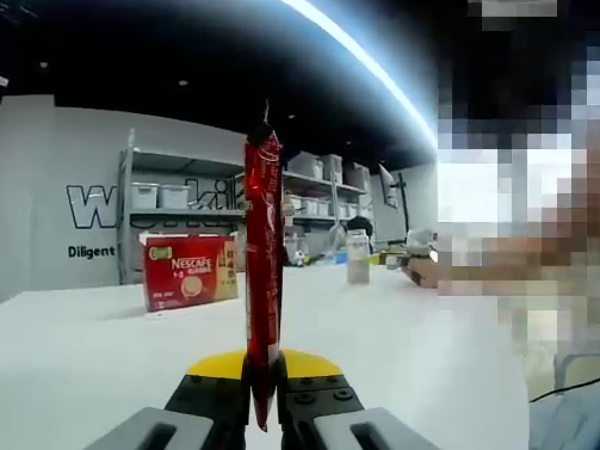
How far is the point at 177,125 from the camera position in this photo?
2.738 m

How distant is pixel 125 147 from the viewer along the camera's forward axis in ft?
7.307

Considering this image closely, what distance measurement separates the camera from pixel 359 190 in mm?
4755

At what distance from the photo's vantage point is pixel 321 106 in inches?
127.96

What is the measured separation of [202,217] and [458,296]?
8.915 ft

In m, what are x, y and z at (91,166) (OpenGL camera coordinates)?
(-2.163, 0.656, -1.910)

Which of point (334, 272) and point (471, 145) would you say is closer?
point (334, 272)

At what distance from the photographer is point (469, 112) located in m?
3.277

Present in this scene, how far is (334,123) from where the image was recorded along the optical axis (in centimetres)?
374.1

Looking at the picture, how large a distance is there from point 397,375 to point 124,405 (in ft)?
0.867

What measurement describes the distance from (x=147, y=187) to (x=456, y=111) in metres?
4.542

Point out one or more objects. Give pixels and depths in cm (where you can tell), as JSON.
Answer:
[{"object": "slim coffee pouch", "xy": [263, 269]}, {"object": "small glass jar", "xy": [357, 259]}, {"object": "red Nescafe box", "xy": [186, 271], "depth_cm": 53.7}]

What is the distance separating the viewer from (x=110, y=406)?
0.421ft

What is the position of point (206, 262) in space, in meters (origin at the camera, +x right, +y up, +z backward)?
(-0.227, -0.090, -0.581)

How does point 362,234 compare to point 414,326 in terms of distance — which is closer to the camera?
point 414,326

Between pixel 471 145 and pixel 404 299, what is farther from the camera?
pixel 471 145

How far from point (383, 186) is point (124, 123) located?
2.884 metres

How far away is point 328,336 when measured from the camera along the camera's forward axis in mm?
345
